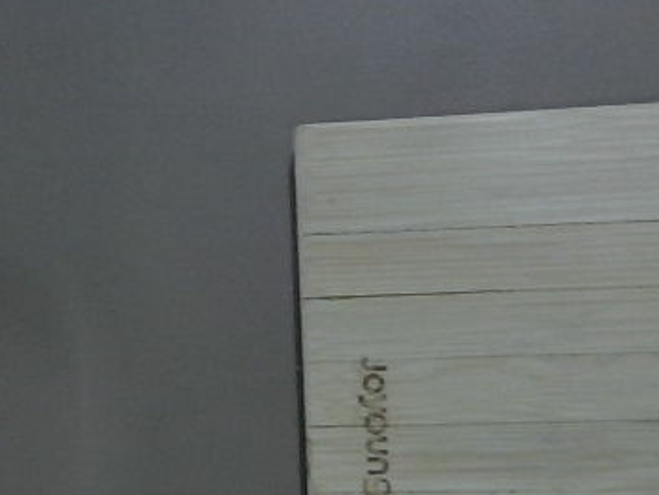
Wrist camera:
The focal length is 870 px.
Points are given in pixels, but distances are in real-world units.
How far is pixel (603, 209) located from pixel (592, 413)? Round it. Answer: 0.07 meters
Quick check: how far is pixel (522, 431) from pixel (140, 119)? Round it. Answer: 0.18 meters
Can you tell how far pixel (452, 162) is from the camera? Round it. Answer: 0.32 meters
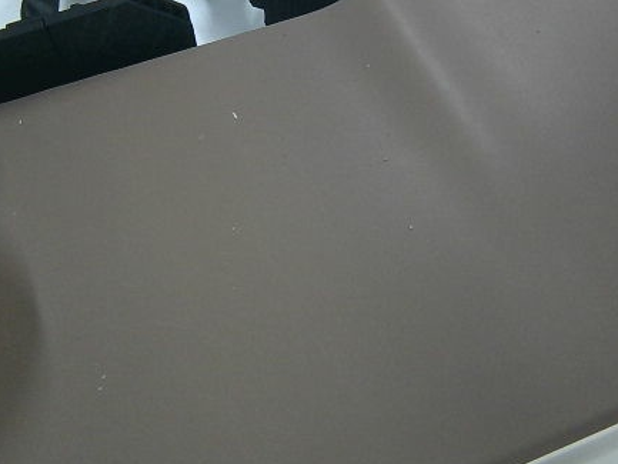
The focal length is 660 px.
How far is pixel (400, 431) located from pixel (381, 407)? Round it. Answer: 0.02 meters
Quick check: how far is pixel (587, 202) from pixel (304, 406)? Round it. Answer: 0.25 meters
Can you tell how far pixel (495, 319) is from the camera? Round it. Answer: 0.44 meters
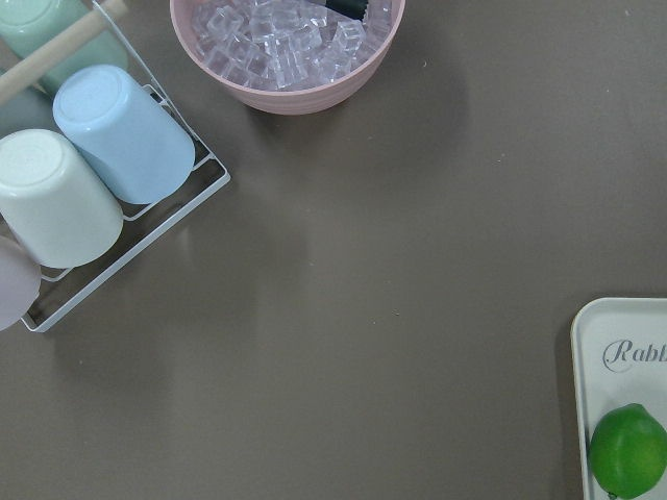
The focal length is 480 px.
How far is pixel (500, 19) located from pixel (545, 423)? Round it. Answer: 0.39 meters
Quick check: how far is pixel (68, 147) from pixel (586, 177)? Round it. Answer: 0.43 meters
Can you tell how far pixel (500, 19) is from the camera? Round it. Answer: 0.50 meters
